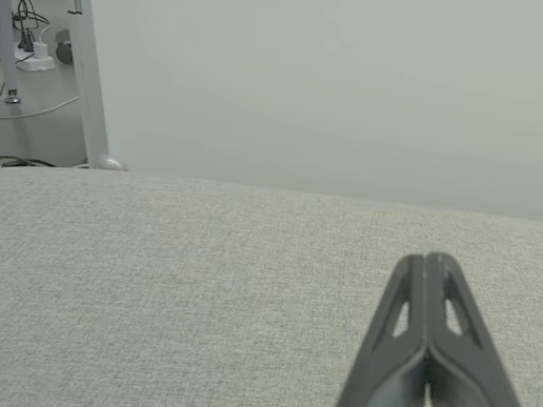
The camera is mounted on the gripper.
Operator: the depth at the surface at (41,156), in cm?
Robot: 134.0
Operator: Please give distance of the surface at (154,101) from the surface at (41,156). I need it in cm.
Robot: 73.6
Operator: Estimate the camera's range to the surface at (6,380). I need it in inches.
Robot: 10.4
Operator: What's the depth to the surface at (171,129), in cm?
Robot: 71.8
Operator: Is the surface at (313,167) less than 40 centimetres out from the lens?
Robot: No
